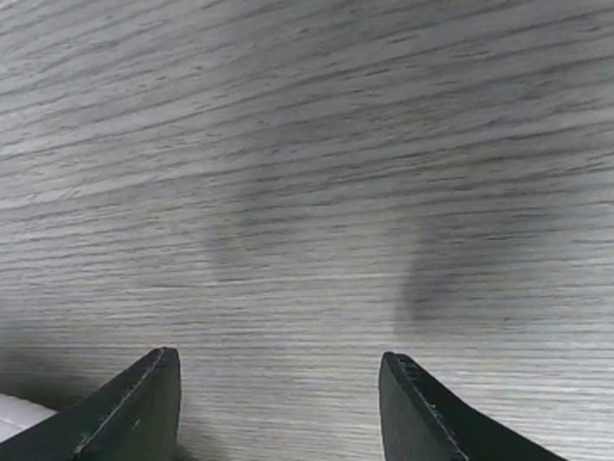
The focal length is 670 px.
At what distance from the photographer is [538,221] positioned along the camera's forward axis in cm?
12.6

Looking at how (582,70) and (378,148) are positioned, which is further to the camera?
(378,148)

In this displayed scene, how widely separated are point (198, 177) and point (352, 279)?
4.2cm

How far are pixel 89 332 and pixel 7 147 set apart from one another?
0.214 feet

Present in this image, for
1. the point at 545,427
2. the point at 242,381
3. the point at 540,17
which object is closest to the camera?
the point at 540,17

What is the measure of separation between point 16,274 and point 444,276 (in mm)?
132

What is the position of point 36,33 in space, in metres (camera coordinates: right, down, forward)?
(-0.057, -0.042, 0.142)

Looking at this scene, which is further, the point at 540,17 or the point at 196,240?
the point at 196,240

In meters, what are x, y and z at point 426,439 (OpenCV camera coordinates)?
(0.017, 0.031, 0.096)

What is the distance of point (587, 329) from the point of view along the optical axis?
0.448 ft

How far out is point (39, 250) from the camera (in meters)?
0.188

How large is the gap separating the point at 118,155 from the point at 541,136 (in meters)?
0.092

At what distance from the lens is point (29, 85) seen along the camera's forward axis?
15.2 cm

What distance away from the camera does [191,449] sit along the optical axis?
0.226m

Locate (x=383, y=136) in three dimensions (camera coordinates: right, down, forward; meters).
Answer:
(0.014, -0.017, 0.127)

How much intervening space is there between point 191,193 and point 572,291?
84mm

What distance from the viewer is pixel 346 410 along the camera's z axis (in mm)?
181

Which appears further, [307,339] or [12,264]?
[12,264]

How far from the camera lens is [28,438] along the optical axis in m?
0.088

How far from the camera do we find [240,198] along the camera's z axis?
0.489ft

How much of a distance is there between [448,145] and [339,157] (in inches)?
0.86

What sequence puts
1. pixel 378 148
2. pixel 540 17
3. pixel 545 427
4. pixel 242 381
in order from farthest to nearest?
pixel 242 381 > pixel 545 427 > pixel 378 148 > pixel 540 17

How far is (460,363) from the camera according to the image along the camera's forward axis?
0.155m
